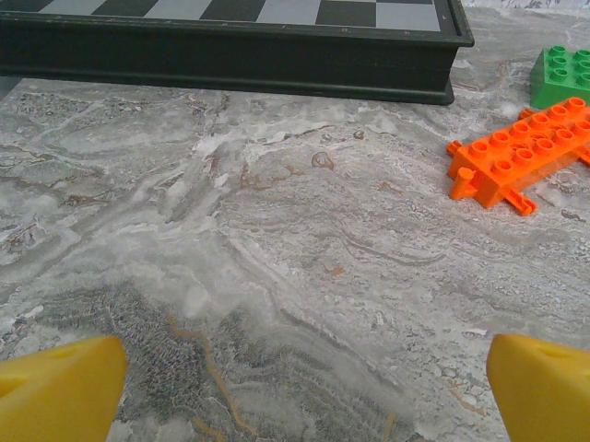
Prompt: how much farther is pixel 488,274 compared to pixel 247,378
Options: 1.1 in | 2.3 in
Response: 1.1 in

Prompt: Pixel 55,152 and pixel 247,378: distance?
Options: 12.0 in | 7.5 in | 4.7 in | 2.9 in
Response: 7.5 in

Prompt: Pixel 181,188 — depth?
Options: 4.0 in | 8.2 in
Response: 8.2 in

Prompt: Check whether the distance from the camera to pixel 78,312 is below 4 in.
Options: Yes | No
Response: No

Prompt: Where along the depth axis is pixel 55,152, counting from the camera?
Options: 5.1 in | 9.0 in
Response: 9.0 in

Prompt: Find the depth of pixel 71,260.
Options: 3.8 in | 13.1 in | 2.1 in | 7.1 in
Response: 7.1 in

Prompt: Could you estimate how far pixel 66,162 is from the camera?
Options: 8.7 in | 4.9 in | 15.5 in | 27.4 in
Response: 8.7 in

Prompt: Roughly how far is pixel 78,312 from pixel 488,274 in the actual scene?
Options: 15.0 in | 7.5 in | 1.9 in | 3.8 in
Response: 7.5 in

